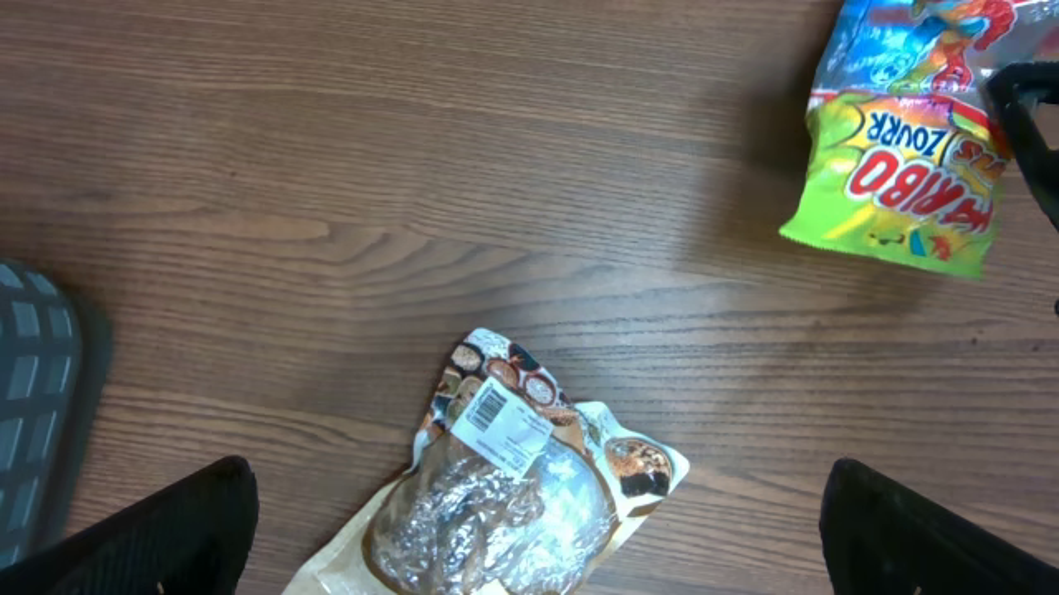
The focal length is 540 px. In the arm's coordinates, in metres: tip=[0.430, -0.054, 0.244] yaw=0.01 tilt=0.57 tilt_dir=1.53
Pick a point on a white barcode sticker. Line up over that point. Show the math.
White barcode sticker: pixel (502, 428)
Going straight down, the gripper lands at: (519, 398)
Gap right in the picture ≈ -0.010 m
Gap up in the picture ≈ -0.017 m
Picture right, in the arm's axes = (cos(yaw), sin(yaw)) = (cos(0.01), sin(0.01)) = (1.000, 0.010)
Picture up, in the arm's axes = (-sin(yaw), cos(yaw)) = (-0.010, 1.000)
Move = gap right · picture right + gap up · picture up = -0.010 · (1.000, 0.010) + (-0.017) · (-0.010, 1.000) = (-0.010, -0.017) m
Target = tip + move = (0.430, -0.054) + (-0.010, -0.017) = (0.420, -0.071) m
Length of the move = √((-0.010)² + (-0.017)²) = 0.01972 m
Lined up to begin with (within 0.02 m)? 0.01972 < 0.02, so yes
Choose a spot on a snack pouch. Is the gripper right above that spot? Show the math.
Snack pouch: pixel (531, 486)
Going straight down, the gripper lands at: (519, 398)
Gap right in the picture ≈ 0.008 m
Gap up in the picture ≈ -0.048 m
Picture right, in the arm's axes = (cos(yaw), sin(yaw)) = (cos(0.01), sin(0.01)) = (1.000, 0.010)
Picture up, in the arm's axes = (-sin(yaw), cos(yaw)) = (-0.010, 1.000)
Move = gap right · picture right + gap up · picture up = 0.008 · (1.000, 0.010) + (-0.048) · (-0.010, 1.000) = (0.008, -0.048) m
Target = tip + move = (0.430, -0.054) + (0.008, -0.048) = (0.438, -0.102) m
Length of the move = √(0.008² + (-0.048)²) = 0.049 m
Lined up (within 0.02 m)? 0.049 ≥ 0.02, so no
